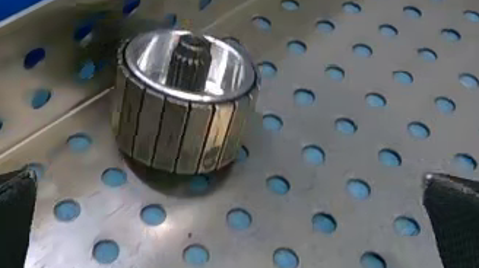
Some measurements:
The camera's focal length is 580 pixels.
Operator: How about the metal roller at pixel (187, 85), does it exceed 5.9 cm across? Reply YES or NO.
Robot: NO.
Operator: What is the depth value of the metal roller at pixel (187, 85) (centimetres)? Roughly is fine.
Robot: The camera is 14 cm from the metal roller at pixel (187, 85).
